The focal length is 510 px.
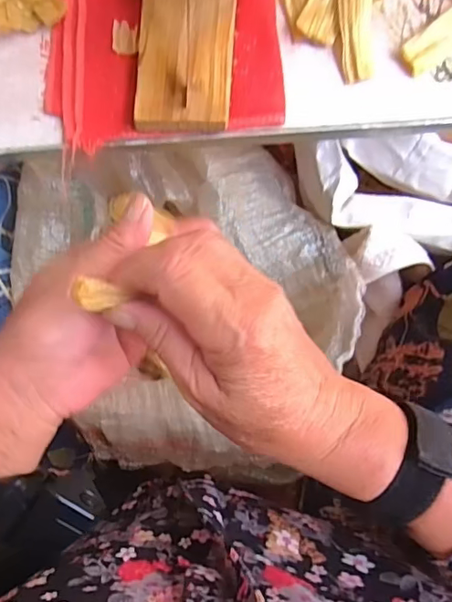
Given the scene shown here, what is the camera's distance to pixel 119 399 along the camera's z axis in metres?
0.369

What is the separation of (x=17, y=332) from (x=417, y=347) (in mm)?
281

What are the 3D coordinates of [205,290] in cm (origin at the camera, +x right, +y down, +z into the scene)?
(-0.9, -0.3, 21.0)

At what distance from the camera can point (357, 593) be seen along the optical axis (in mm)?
256

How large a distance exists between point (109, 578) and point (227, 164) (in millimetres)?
347

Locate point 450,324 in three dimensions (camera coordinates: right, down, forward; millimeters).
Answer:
(151, 18, 375)

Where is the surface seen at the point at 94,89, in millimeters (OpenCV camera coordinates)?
(-92, -143, 361)

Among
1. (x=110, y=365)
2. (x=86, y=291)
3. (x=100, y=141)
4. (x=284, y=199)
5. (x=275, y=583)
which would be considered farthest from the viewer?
(x=284, y=199)

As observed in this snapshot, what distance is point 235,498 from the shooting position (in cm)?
32.1

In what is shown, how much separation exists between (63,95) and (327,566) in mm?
344

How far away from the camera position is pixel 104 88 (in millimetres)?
361

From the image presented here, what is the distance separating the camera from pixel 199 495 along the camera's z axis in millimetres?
304

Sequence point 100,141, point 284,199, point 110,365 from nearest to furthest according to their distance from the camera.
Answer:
point 110,365
point 100,141
point 284,199

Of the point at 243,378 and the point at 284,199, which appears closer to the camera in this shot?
the point at 243,378

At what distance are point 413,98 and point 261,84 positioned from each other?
0.323 feet

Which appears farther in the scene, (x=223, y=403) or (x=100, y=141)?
(x=100, y=141)

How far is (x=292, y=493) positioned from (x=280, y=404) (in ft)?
0.743

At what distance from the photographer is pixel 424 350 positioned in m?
0.384

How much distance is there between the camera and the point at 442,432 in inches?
10.03

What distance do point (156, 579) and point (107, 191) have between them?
0.348m

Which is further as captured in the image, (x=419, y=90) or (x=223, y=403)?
(x=419, y=90)

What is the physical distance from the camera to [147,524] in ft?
0.952

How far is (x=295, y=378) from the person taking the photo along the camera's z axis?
227 millimetres
